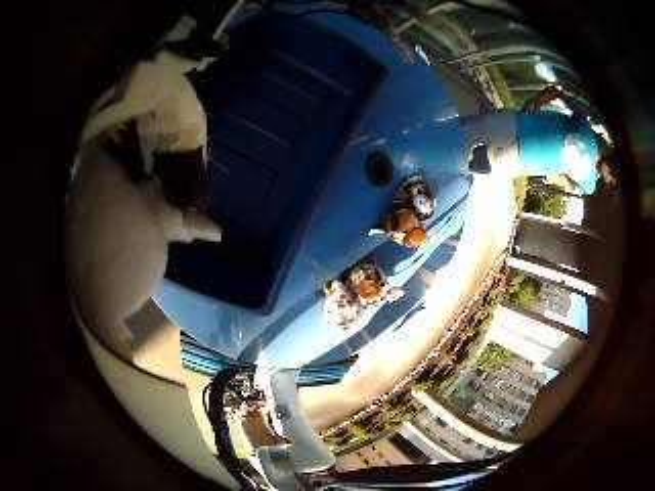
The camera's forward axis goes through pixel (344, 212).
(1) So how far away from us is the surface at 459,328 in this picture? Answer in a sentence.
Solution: The range from the camera to the surface at 459,328 is 3.27 m.
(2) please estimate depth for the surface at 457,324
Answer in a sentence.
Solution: The picture puts the surface at 457,324 at a depth of 3.19 m.
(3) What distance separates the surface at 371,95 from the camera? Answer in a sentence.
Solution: In this image, the depth of the surface at 371,95 is roughly 0.16 m.
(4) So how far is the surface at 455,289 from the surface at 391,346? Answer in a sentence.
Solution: The estimated distance from the surface at 391,346 to the surface at 455,289 is 1.70 m.
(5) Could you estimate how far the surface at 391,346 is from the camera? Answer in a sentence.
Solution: The surface at 391,346 appears at a camera distance of 1.82 m.
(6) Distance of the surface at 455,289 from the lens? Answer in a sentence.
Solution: The surface at 455,289 lies at roughly 2.44 m from the camera.
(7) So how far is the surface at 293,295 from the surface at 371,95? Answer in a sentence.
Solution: Measured point to point, the surface at 293,295 and the surface at 371,95 are 0.35 m apart.
